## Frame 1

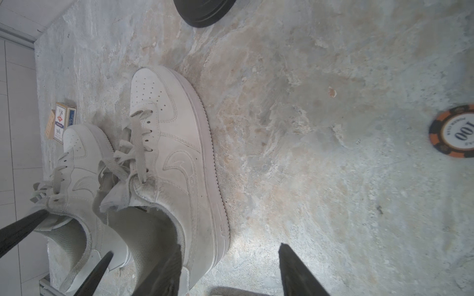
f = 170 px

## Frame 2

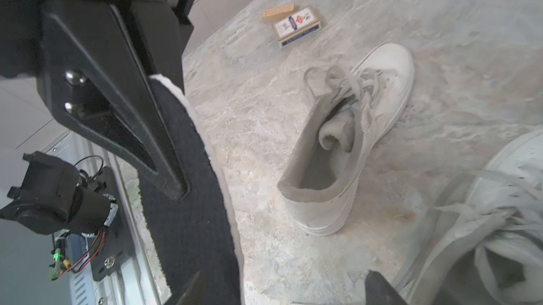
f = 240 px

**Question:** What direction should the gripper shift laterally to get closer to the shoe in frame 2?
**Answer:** Right.

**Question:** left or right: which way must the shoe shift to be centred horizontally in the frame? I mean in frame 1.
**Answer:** Right.

